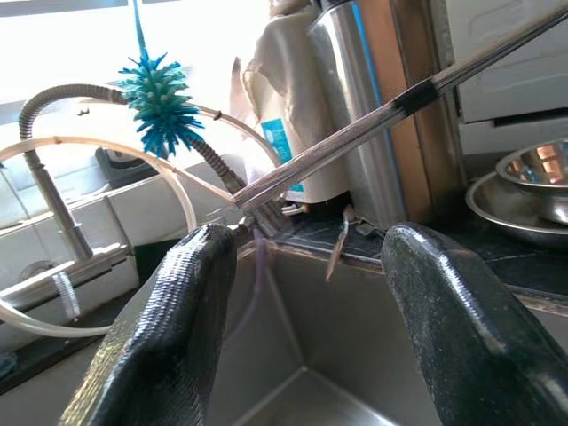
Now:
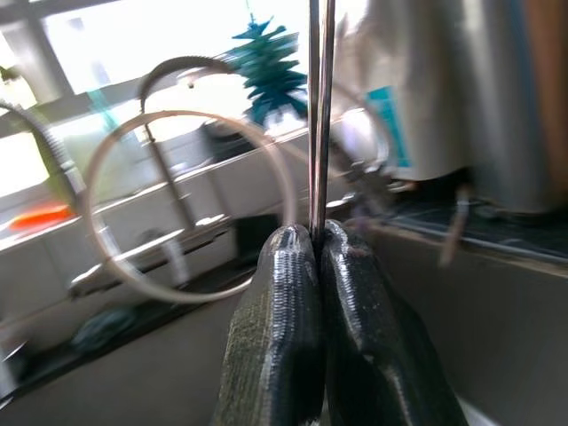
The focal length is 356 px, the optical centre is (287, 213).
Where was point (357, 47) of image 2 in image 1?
[249, 83]
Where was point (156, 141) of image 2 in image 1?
[45, 167]
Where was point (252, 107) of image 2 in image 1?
[144, 139]
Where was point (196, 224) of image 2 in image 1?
[91, 254]
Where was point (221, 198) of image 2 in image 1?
[119, 225]
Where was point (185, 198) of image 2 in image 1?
[79, 227]
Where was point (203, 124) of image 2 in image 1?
[99, 150]
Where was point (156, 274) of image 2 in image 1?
[45, 310]
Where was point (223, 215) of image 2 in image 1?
[120, 243]
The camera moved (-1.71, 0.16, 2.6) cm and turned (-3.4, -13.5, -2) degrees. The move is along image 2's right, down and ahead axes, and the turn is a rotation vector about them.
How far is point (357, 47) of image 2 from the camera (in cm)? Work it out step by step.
Same point in image 1: (249, 83)
Lens distortion: small
With the camera's turn undone = (249, 83) rotated by (3.4, 13.5, 2) degrees = (338, 58)
Parallax in x = 338 − 357 = -19 px
Pixels from centre = 338 − 287 = 51 px
Depth = (focal length × move right − pixels from centre × move ahead) ÷ parallax = (356 × (-1.71) − 51 × 2.6) ÷ (-19) = (-608.76 − 132.6) ÷ (-19) = -741.36 ÷ (-19) = 39.0 cm
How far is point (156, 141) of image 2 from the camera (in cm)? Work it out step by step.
Same point in image 1: (45, 167)
Lens distortion: small
With the camera's turn undone = (45, 167) rotated by (3.4, 13.5, 2) degrees = (153, 146)
Parallax in y = 146 − 141 = 5 px, too small to triangulate
Depth ≈ 39.5 cm
